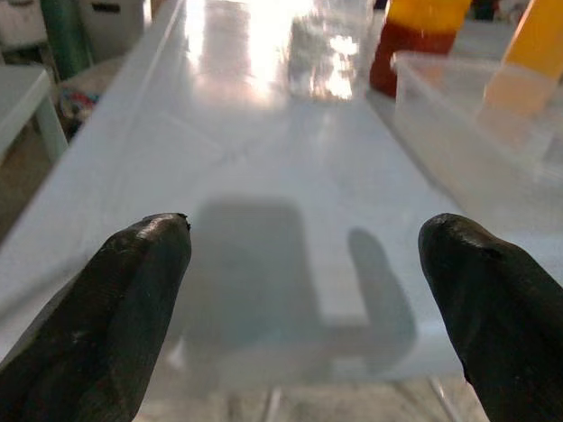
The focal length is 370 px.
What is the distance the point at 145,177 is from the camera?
0.603 ft

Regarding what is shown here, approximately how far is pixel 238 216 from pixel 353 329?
2.76 inches

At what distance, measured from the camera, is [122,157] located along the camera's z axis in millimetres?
196

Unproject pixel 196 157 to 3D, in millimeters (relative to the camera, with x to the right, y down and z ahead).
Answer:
(-47, -30, 203)

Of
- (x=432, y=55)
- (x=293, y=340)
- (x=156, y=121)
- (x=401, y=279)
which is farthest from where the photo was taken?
(x=432, y=55)

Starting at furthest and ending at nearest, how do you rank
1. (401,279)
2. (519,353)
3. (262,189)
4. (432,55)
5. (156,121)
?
1. (432,55)
2. (156,121)
3. (262,189)
4. (401,279)
5. (519,353)

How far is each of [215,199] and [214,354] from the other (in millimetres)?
77

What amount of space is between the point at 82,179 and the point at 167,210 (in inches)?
1.95

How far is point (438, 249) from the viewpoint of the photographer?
91mm

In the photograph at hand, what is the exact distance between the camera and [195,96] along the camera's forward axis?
27.3cm

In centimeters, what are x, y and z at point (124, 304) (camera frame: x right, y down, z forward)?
(-2.8, 1.6, 6.4)

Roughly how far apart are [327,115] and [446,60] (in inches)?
3.67

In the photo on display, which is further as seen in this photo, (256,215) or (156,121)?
(156,121)

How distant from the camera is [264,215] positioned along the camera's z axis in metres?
0.171

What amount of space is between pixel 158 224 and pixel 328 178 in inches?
5.03

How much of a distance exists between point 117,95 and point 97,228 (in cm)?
14.7

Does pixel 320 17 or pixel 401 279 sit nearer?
pixel 401 279

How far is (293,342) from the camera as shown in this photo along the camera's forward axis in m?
0.127

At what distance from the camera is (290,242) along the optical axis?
0.159 m

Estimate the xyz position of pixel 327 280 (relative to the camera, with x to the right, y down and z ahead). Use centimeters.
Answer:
(1.9, 2.8, 14.6)

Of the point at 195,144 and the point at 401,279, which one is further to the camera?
the point at 195,144

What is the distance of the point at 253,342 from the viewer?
0.125 m

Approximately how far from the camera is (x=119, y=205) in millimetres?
165
